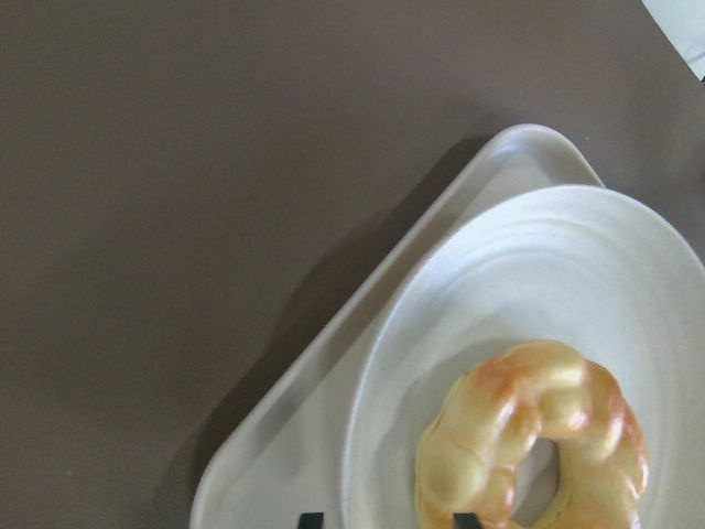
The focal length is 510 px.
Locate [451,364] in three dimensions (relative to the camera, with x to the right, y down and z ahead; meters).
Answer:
(0.039, 0.039, 0.205)

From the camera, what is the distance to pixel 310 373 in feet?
0.575

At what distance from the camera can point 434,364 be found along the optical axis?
202 millimetres

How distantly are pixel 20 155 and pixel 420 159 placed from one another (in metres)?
0.137

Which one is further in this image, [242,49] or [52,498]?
[242,49]

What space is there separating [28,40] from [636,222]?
244 mm

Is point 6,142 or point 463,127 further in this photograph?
point 463,127

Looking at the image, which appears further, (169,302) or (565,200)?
(565,200)

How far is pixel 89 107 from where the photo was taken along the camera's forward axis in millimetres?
157

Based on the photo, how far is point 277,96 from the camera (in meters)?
0.183

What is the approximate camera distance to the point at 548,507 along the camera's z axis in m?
0.223

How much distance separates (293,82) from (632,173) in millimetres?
182

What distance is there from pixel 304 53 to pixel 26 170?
10.0 centimetres

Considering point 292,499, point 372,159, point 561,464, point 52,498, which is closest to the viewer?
point 52,498

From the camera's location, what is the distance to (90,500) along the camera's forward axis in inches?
5.94

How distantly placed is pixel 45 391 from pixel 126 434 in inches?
1.03

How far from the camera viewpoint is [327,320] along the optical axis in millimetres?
184

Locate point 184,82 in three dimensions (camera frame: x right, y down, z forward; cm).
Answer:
(-5.6, -6.1, 17.0)

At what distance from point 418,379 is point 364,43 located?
132mm

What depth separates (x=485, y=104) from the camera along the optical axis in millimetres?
222

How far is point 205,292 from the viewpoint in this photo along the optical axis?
168 mm

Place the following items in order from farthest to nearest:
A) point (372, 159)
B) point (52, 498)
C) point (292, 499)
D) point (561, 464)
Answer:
point (561, 464)
point (372, 159)
point (292, 499)
point (52, 498)

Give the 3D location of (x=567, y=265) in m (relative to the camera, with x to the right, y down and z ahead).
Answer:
(0.099, -0.001, 0.236)
